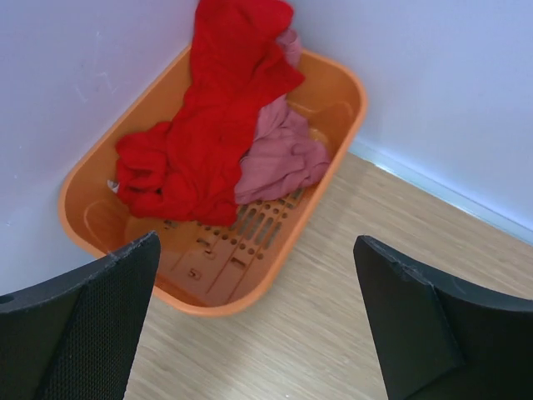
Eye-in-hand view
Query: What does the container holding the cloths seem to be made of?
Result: Plastic
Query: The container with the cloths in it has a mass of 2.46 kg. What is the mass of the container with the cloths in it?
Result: The container has a mass of 2.46 kg.
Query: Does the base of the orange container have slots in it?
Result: Yes, the base of the container has slots in it.
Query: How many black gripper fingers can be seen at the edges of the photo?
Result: Two
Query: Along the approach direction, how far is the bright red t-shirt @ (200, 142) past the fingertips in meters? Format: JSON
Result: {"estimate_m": 0.307}
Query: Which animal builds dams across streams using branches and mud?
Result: The beaver
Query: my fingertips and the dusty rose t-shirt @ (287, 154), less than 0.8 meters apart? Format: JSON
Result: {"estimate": true}
